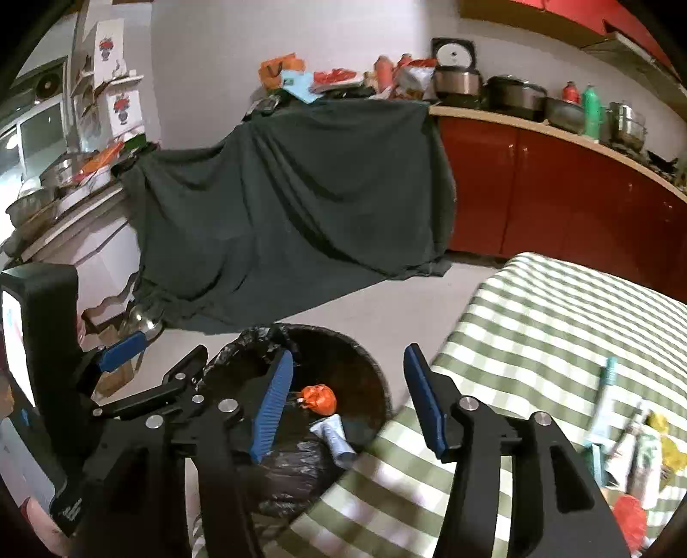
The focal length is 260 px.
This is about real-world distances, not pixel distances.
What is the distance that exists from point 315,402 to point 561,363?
0.28 meters

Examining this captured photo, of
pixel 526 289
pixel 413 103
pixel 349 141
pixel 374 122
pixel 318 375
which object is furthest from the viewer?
pixel 349 141

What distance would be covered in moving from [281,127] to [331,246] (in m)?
0.68

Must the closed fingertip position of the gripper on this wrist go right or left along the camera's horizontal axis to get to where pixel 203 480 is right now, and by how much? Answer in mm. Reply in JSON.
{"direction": "left", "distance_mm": 36}

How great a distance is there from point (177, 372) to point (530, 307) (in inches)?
12.49

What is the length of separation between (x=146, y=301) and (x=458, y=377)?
1376mm

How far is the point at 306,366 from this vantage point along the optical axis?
0.33 m

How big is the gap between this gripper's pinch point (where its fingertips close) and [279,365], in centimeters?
4.0

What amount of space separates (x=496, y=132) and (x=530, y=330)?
1.03 m

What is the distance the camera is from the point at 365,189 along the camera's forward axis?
1.17 metres

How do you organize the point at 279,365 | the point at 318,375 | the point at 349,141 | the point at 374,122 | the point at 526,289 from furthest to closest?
the point at 349,141 > the point at 374,122 > the point at 318,375 > the point at 526,289 > the point at 279,365

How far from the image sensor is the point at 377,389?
261 millimetres

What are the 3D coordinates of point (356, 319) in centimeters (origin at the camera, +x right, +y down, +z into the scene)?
(3.6, 12.3, 106.6)

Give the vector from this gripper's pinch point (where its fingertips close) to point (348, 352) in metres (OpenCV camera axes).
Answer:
(0.000, 0.038, 0.172)

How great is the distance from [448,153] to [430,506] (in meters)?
1.17

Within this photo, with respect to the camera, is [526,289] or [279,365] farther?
[526,289]

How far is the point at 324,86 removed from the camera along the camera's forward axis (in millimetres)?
1096

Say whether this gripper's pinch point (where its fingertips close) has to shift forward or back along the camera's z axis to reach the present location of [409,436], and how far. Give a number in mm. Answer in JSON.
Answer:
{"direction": "forward", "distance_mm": 20}

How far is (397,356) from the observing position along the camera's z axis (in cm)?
90.5

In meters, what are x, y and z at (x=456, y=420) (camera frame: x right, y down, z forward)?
(0.034, 0.041, 0.071)

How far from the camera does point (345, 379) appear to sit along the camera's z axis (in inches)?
12.42

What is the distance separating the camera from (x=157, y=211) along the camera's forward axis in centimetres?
103.7

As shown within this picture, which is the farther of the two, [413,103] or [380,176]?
[380,176]

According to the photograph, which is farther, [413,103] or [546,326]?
[413,103]

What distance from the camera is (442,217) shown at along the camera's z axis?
3.690 ft

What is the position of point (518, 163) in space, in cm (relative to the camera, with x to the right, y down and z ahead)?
(73.3, -53.8, 86.4)

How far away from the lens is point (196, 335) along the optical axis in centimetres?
105.8
